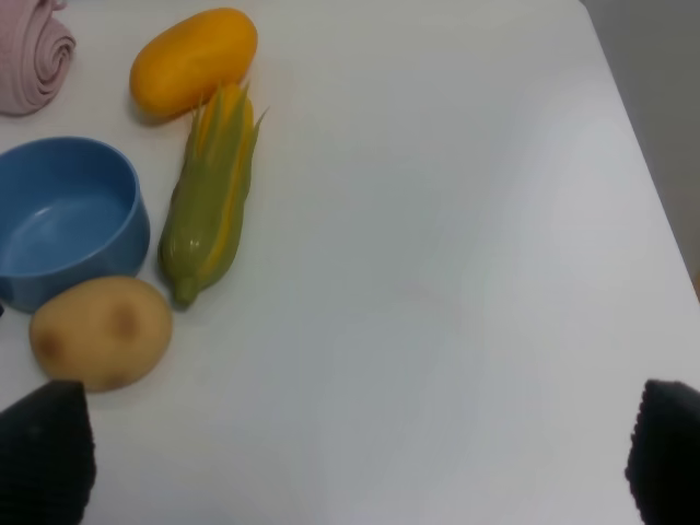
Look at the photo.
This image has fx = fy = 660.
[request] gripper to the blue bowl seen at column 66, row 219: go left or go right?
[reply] left
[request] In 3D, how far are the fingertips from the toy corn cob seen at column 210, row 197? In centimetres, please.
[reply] 33.7 cm
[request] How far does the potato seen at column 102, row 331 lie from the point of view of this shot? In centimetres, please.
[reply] 35.7 cm
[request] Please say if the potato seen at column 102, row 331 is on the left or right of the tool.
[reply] left
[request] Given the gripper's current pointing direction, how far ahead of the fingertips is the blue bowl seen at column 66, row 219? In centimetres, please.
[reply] 34.9 cm
